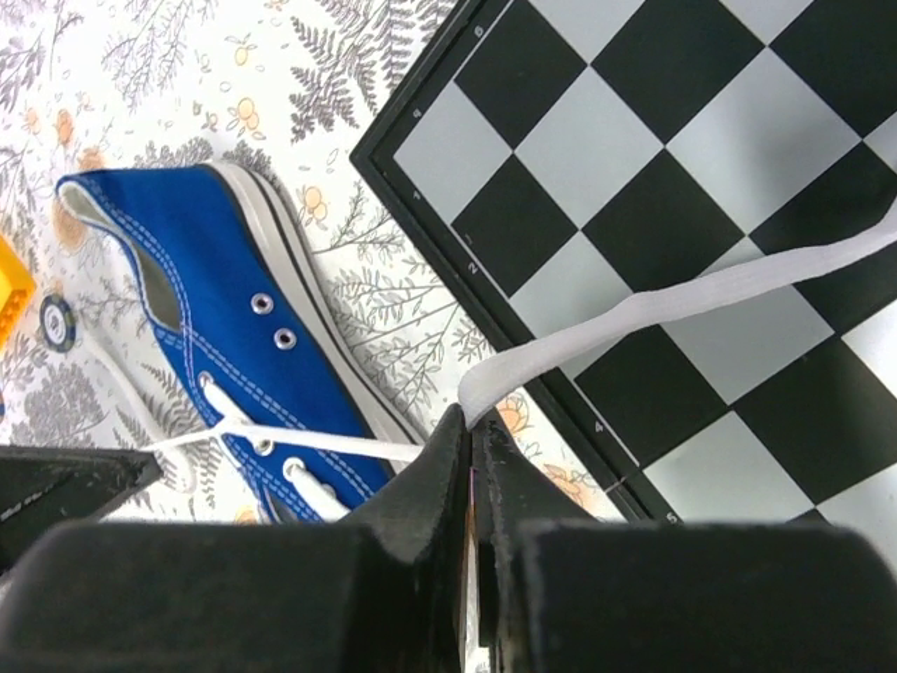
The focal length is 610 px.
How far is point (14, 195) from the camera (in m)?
0.414
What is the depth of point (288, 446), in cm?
23.8
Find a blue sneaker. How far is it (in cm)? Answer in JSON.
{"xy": [201, 223], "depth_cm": 24.5}
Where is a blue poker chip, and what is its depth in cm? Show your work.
Pixel: (56, 314)
Edges: (57, 293), (57, 351)
Size in pixels = 351 - 293 = 58 px
Actual size ~ 4.0 cm
Depth = focal length * actual size / size in pixels = 610 * 4.0 / 58 = 42.1 cm
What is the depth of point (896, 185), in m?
0.152
